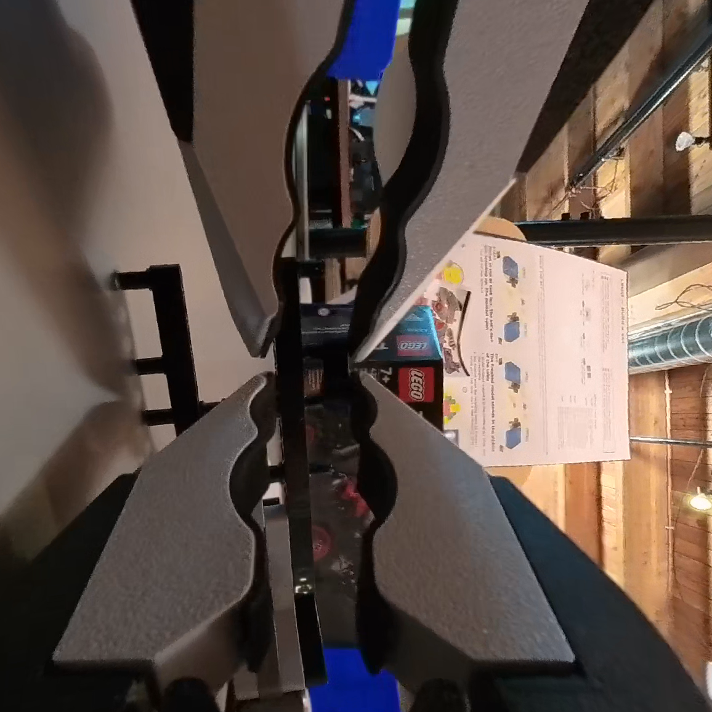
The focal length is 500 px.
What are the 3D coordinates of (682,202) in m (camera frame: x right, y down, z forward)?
(2.553, -1.145, 4.453)

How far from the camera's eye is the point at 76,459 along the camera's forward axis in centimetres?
10.8

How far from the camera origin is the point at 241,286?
0.122 m

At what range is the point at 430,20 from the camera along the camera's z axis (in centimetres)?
10.2

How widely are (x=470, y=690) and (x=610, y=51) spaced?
0.114 m

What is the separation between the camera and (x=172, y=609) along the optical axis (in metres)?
0.062

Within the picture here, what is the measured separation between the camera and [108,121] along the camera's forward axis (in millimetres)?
138

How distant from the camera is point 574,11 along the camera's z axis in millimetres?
102

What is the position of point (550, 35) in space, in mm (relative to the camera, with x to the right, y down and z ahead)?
(34, -56, 103)

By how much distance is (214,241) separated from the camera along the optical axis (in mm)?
116

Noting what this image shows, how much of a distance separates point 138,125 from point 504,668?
173 millimetres

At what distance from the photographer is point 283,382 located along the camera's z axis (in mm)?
141

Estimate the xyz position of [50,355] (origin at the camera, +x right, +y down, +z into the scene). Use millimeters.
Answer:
(-67, 1, 102)

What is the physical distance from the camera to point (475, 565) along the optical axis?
0.074m
